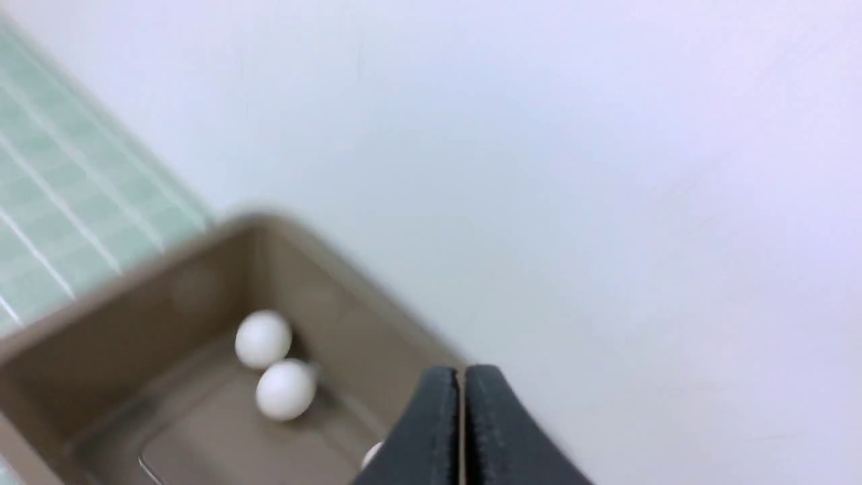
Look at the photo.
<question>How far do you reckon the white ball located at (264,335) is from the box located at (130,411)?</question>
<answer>~8.9cm</answer>
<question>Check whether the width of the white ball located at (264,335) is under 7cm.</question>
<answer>Yep</answer>
